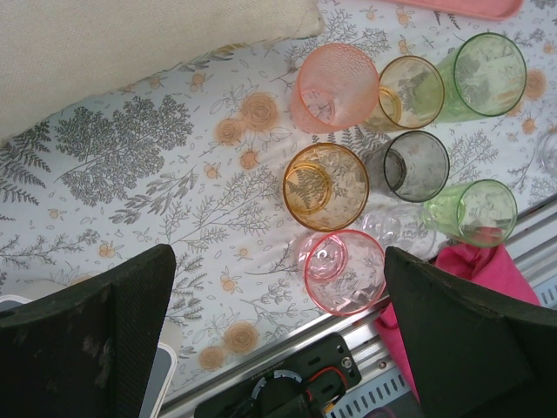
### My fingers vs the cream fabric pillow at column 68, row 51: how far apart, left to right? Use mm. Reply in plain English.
To line the gripper up with the cream fabric pillow at column 68, row 51, it needs to move 161mm to the left.

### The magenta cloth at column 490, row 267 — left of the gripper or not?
no

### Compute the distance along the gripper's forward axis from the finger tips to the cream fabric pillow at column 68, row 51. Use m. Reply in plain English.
Ignoring sideways offset, the cream fabric pillow at column 68, row 51 is ahead of the fingertips along the tool axis by 0.17m.

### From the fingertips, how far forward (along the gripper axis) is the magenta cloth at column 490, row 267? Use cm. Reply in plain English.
Looking down the gripper's axis, the fingertips are behind the magenta cloth at column 490, row 267 by 12cm.

